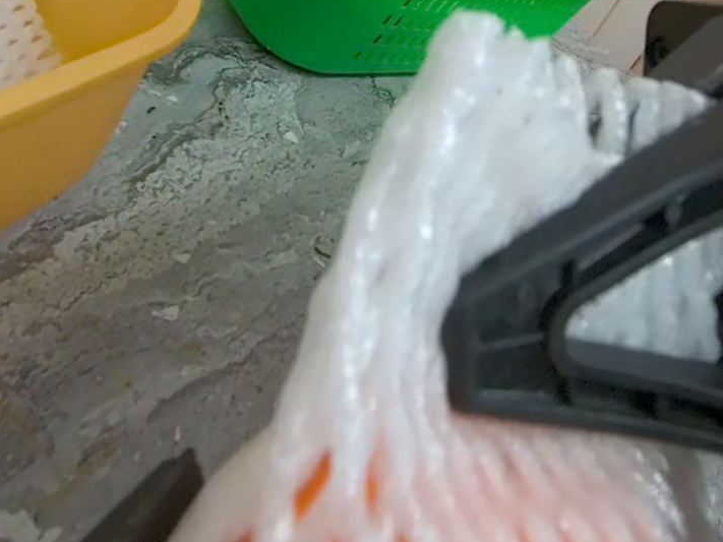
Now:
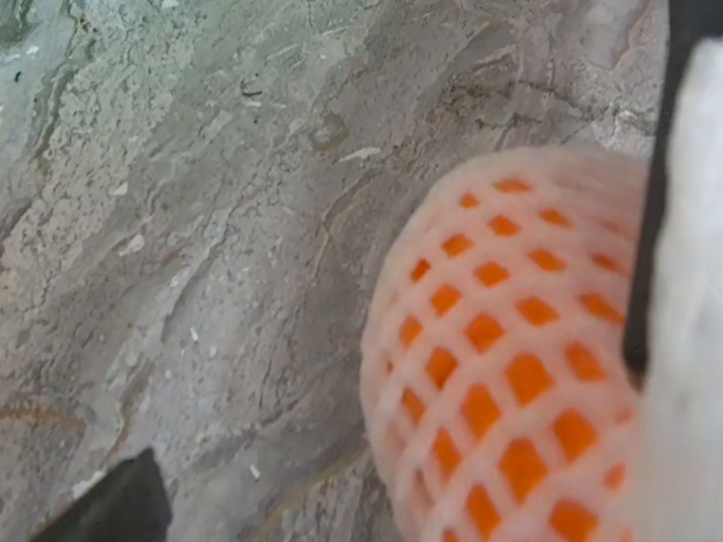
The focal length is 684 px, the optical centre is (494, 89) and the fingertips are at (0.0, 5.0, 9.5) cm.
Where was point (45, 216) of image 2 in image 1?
[110, 234]
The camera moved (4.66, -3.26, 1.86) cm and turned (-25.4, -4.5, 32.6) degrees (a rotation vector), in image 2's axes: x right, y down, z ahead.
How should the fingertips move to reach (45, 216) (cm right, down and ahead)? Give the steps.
Same point in image 1: (110, 234)
Lens distortion: small
Without the rotation = (110, 234) rotated by (25.4, 4.5, -32.6) degrees = (239, 99)
Disparity in x = 239 - 45 = 194 px
Pixels from centre = 239 - 494 = -255 px
Depth = (focal length * move right - pixels from centre * move ahead) / disparity = (684 * 4.66 - (-255) * 1.86) / 194 = (3187.44 - (-474.3)) / 194 = 3661.74 / 194 = 18.9 cm
Right of the camera: about -12.4 cm
Down from the camera: about 3.3 cm
From the fingertips = (right, down, depth) - fingertips = (-12.4, 3.3, 18.9) - (0.0, 5.0, 9.5) = (-12.4, -1.7, 9.4) cm
Would closing now pinch that exact spot? no
